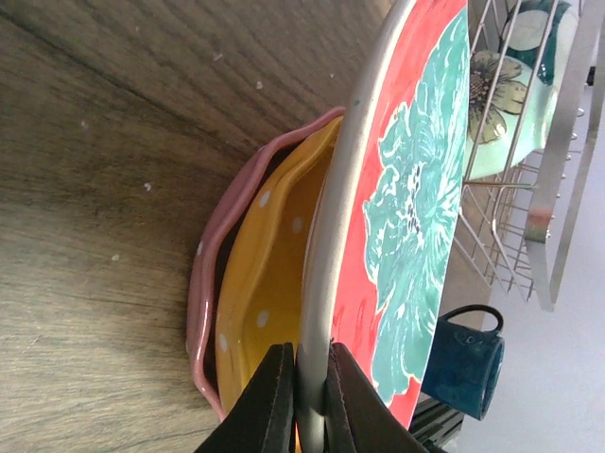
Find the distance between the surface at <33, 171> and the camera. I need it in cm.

11.2 cm or so.

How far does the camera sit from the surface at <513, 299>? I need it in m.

Looks like 0.772 m.

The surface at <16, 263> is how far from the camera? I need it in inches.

The camera is 4.5 in from the surface at <16, 263>.

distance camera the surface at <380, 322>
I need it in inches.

Somewhere near 7.2 in.

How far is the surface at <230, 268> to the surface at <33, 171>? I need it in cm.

They're about 7.0 cm apart.

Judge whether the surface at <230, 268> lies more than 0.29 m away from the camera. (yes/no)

No.

